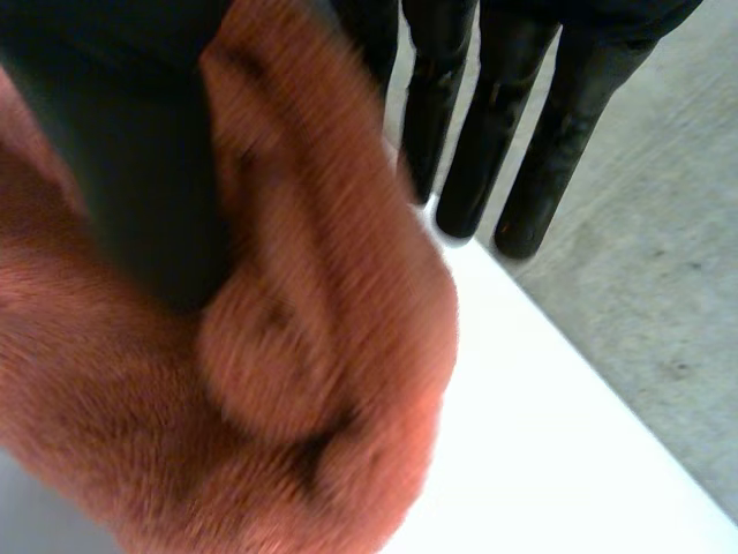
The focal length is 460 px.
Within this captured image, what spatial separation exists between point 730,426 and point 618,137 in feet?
1.183

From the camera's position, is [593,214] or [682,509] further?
[593,214]

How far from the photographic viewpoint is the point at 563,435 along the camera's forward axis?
13.10 inches

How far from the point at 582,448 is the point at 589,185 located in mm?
378

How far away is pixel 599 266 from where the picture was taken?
22.92 inches

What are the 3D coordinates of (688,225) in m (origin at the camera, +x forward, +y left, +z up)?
(0.529, -0.381, 0.056)

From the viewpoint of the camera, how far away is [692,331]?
52.1 centimetres

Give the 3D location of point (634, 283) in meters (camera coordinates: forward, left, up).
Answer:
(0.558, -0.334, -0.012)

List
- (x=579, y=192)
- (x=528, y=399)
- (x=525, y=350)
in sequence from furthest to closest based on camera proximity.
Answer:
(x=579, y=192) → (x=525, y=350) → (x=528, y=399)

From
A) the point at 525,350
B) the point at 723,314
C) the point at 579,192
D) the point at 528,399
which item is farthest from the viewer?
the point at 579,192

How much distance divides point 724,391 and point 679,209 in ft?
0.697

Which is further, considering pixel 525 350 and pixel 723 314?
pixel 723 314

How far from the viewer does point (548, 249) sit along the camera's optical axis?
2.041 ft

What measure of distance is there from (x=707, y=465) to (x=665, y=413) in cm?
6.4

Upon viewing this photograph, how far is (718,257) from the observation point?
0.511 meters

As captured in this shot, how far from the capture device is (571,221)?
0.605 metres

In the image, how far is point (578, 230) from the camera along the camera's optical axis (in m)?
0.600

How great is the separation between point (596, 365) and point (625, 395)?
4.7cm

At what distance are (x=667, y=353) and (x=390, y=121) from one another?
1.765 ft

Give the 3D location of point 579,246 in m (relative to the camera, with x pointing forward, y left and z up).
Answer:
(0.598, -0.283, 0.036)

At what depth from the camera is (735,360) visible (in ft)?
1.631

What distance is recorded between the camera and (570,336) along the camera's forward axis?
0.597 meters

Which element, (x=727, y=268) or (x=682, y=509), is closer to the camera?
(x=682, y=509)
